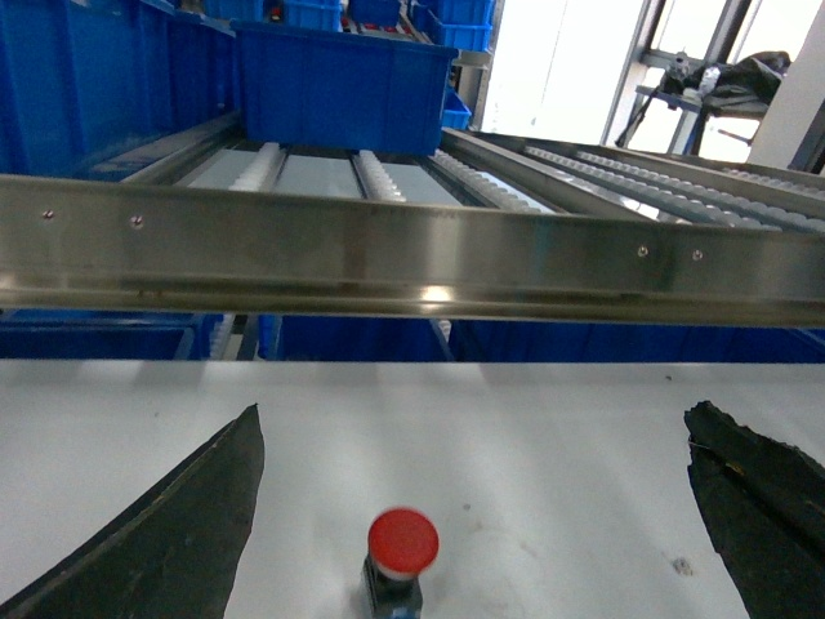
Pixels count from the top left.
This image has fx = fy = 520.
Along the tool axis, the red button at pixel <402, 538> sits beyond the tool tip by 0.105m.
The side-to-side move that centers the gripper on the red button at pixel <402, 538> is 0.019m left.
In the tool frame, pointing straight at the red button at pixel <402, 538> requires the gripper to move down.
